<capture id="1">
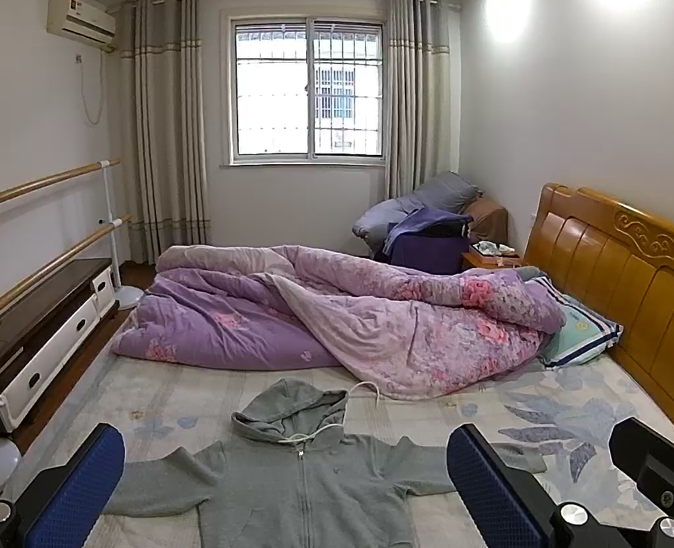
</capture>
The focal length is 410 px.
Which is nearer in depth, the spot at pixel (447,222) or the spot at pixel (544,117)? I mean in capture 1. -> The nearer to the camera, of the spot at pixel (447,222) and the spot at pixel (544,117), is the spot at pixel (544,117).
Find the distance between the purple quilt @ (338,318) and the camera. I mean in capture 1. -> The purple quilt @ (338,318) has a depth from the camera of 1.4 m.
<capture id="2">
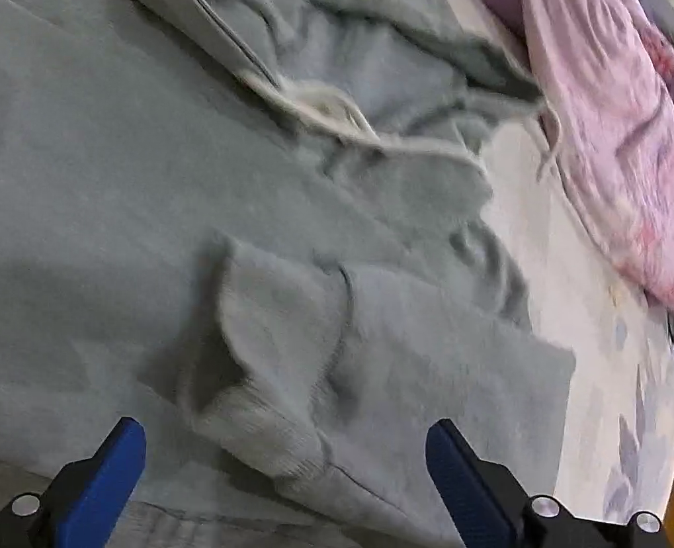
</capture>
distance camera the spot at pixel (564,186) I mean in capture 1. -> The z-distance from the camera to the spot at pixel (564,186) is 2.0 m.
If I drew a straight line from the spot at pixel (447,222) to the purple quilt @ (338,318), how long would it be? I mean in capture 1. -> The distance of the spot at pixel (447,222) from the purple quilt @ (338,318) is about 1.6 m.
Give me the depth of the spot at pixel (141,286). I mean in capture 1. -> The spot at pixel (141,286) lies at roughly 3.1 m from the camera.
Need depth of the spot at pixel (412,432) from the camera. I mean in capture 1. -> The camera sees the spot at pixel (412,432) at a depth of 1.0 m.
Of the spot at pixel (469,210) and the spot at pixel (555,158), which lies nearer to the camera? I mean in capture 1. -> Comparing how far the spot at pixel (469,210) and the spot at pixel (555,158) are from the camera, the nearer is the spot at pixel (555,158).
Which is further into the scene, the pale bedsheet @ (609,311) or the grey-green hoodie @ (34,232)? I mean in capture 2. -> Of the pale bedsheet @ (609,311) and the grey-green hoodie @ (34,232), the one with the larger depth is the pale bedsheet.
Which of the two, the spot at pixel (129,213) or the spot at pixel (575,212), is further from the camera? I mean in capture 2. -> Between the spot at pixel (129,213) and the spot at pixel (575,212), the object deeper in the scene is the spot at pixel (575,212).
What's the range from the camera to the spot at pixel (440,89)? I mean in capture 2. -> The depth at the spot at pixel (440,89) is 0.3 m.
